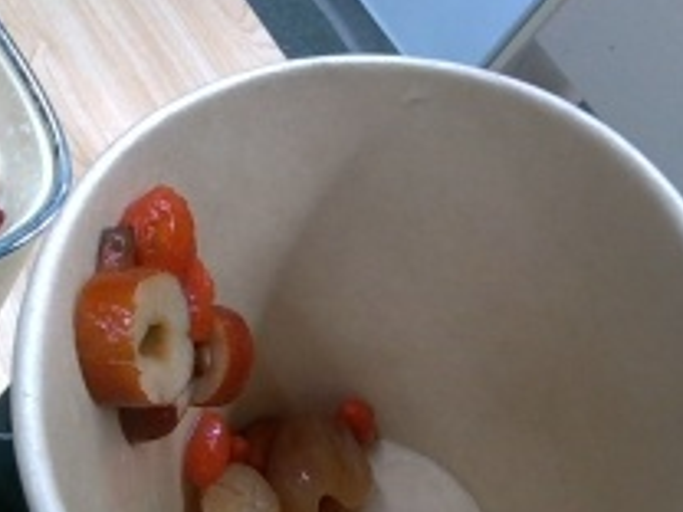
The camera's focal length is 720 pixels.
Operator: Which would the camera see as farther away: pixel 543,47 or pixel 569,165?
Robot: Pixel 543,47
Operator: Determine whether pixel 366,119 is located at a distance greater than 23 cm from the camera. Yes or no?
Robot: No
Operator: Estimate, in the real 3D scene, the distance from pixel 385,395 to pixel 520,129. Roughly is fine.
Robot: 7 cm
